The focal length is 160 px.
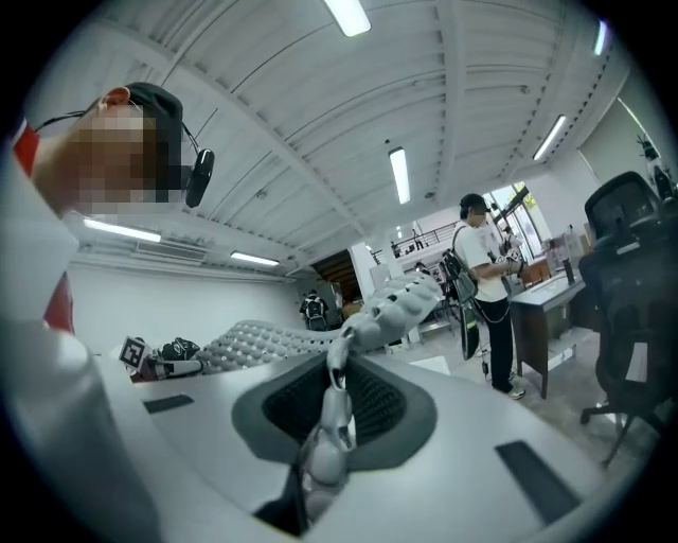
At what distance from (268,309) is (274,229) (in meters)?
2.579

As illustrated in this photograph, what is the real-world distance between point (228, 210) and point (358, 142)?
3.232 meters

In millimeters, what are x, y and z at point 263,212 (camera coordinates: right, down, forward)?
(-2041, -1575, 3801)

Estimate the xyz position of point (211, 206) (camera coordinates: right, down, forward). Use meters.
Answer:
(-2.758, -1.413, 2.702)

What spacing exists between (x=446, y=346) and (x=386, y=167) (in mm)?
4352

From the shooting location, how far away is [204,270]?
3.339 meters

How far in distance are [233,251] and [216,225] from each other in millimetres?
1009

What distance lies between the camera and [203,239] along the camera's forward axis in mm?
3296

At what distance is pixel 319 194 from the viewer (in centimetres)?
403.8

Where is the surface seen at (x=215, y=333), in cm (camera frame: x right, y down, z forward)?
(-300.2, 145.3, 311.0)

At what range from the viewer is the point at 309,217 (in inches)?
175.22

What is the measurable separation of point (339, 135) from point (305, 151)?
27.77 inches

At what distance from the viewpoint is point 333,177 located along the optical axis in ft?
11.945

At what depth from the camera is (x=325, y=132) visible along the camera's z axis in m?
2.284

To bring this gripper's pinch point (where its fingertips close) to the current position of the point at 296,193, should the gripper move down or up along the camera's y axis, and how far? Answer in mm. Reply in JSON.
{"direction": "up", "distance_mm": 2031}

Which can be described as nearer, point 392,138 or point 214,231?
point 392,138

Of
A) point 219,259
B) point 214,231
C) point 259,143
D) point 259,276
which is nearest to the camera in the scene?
point 259,143

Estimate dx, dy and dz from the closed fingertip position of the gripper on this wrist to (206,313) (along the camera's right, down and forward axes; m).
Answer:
(-3.214, 0.915, 2.978)

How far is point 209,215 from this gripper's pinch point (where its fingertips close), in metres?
4.300

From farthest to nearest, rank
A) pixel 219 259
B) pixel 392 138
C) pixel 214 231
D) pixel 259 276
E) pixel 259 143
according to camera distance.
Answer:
pixel 259 276, pixel 219 259, pixel 214 231, pixel 392 138, pixel 259 143

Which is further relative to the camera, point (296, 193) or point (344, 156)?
point (296, 193)

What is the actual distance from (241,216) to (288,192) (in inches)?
53.82

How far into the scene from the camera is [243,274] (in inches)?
173.04

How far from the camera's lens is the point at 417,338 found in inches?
140.57

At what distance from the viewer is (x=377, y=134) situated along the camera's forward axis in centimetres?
265.8

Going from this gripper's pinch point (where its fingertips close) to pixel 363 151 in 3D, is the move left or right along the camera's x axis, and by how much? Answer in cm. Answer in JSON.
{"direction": "right", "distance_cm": 51.4}

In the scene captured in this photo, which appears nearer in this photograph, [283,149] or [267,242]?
[283,149]
